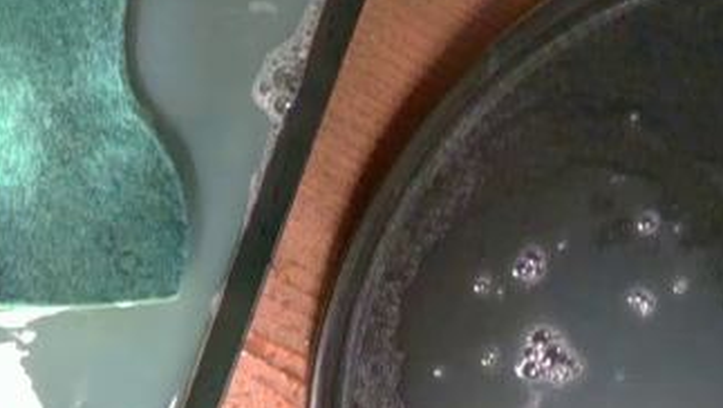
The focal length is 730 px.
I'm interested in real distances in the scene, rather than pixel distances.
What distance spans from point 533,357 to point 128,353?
152 millimetres

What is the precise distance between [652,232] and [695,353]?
5.4 cm

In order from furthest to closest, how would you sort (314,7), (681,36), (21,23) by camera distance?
1. (681,36)
2. (314,7)
3. (21,23)

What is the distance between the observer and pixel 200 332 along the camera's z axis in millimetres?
249

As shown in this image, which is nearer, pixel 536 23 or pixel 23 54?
pixel 23 54

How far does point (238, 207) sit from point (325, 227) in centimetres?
3.3

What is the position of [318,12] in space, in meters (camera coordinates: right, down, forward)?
(-0.015, -0.064, 0.250)

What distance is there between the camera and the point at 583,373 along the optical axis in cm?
29.0

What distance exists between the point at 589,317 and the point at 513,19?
0.377ft

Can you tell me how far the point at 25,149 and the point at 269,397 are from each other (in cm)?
12.2

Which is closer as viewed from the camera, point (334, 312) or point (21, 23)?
point (21, 23)

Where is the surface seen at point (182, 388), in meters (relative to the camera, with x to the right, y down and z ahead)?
(-0.064, 0.066, 0.250)

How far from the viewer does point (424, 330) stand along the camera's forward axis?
273mm

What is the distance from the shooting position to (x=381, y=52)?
0.861 feet

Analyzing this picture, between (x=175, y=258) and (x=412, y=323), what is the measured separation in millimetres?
91

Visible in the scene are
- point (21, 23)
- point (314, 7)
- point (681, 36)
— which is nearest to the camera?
point (21, 23)

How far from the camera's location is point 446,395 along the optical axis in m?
0.28

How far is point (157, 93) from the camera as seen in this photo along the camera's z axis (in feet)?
0.78

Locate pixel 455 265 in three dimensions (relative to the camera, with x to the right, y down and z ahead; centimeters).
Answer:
(3.4, 2.3, 27.3)

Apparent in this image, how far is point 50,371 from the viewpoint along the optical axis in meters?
0.24

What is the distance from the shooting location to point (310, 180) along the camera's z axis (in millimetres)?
260

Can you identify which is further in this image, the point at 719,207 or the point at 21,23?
the point at 719,207

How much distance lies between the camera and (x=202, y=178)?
0.24m
